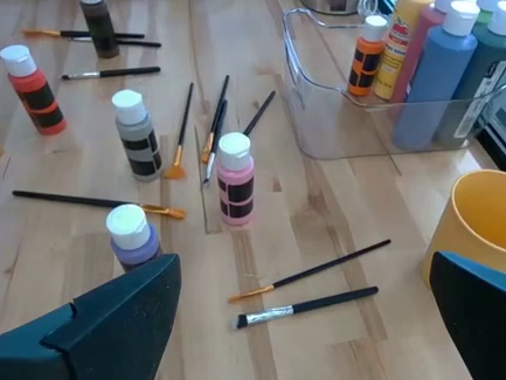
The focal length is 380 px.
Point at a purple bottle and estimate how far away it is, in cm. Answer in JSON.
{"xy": [134, 243], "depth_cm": 26.9}
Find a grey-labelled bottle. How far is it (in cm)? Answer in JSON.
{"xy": [134, 126], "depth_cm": 36.1}
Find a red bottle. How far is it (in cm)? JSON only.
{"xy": [28, 80], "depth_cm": 39.9}
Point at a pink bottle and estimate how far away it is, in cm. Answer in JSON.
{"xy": [236, 159], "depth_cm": 31.7}
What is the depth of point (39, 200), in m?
0.394
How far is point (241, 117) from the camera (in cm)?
49.3
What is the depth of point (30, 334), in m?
0.061
